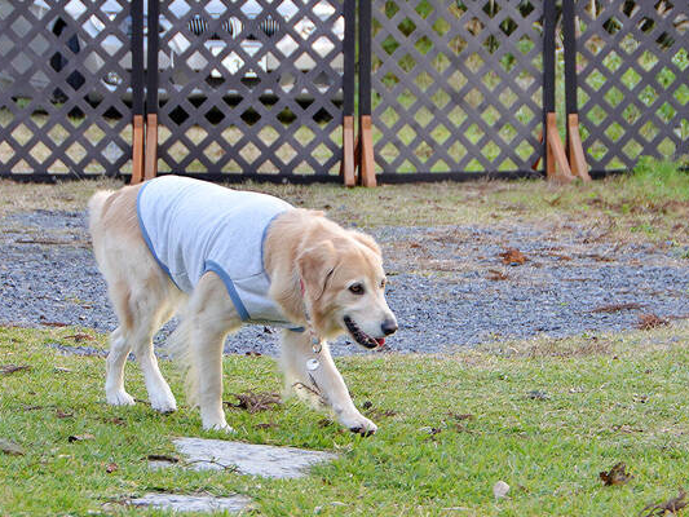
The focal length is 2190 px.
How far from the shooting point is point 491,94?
20351mm

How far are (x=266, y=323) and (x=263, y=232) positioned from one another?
1.17 ft

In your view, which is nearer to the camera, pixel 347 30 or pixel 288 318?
pixel 288 318

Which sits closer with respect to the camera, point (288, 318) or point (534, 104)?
point (288, 318)

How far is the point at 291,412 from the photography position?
801cm

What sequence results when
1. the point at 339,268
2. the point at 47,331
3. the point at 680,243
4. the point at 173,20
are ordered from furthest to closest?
the point at 173,20 > the point at 680,243 > the point at 47,331 > the point at 339,268

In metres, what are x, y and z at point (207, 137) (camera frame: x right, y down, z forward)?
(-1.22, -1.08, 19.59)

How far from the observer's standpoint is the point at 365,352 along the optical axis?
1000 centimetres

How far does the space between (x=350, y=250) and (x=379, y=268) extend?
0.42 feet

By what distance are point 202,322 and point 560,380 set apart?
1.91 metres

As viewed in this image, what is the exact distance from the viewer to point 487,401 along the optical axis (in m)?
8.28

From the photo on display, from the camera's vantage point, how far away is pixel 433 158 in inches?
800

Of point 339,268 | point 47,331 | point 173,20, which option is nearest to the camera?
point 339,268

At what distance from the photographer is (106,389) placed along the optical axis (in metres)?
8.30

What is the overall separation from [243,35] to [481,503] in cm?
1369

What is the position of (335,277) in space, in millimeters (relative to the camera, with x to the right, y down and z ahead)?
(-29, 59, 6950)

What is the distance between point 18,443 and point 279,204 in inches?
60.5

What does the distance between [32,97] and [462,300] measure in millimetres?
8612

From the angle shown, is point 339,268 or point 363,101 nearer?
point 339,268

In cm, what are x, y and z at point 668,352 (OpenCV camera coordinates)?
(142, 41, 959)

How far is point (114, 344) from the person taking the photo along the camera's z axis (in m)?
8.37

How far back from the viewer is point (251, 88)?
21.3 meters

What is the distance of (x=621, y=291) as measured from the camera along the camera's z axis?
12.3m
